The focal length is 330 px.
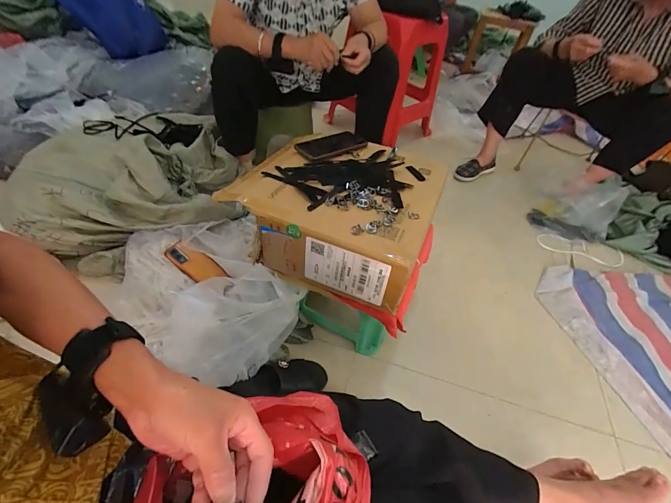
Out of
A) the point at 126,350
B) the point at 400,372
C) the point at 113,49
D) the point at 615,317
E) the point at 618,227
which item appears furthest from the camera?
the point at 113,49

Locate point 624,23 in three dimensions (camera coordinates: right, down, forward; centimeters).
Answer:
(94.8, -74.6, 108.9)

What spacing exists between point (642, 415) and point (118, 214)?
1.334 metres

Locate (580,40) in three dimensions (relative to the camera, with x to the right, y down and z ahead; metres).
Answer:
(0.738, -0.638, 1.004)

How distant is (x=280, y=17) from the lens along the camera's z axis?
92.7cm

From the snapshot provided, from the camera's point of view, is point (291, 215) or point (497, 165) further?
point (497, 165)

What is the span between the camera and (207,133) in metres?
1.029

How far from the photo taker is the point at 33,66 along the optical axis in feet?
4.156

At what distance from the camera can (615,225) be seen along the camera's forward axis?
1216mm

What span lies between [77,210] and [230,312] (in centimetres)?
46.6

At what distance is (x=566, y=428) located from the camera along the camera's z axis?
28.44 inches

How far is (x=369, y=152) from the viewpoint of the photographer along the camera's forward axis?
78.0 centimetres

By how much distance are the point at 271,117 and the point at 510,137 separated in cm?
123.4

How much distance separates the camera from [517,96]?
1.242m

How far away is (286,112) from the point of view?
114.5 centimetres

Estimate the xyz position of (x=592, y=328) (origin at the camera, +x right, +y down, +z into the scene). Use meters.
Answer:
(0.710, 0.213, 0.918)

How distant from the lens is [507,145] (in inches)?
65.79

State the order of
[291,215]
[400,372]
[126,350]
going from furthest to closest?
[400,372] → [291,215] → [126,350]

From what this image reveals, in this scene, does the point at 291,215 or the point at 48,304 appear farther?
the point at 291,215

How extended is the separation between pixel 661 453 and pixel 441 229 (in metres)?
0.697

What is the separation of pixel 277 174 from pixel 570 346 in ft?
2.824

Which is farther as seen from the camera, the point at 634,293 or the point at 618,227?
the point at 618,227

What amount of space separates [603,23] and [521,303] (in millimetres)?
1008
